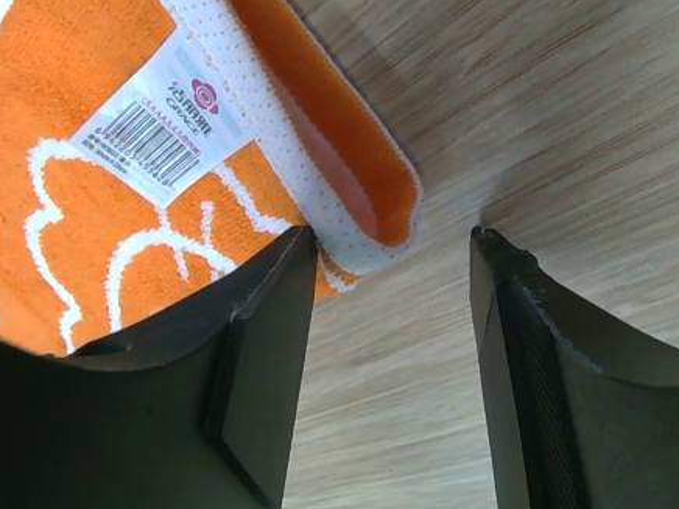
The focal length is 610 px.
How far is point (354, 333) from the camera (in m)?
0.185
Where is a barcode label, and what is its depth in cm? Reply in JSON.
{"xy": [165, 129], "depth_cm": 16.4}
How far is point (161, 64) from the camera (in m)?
0.154
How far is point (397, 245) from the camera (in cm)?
15.5
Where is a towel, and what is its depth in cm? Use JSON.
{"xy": [126, 114], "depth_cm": 16.6}
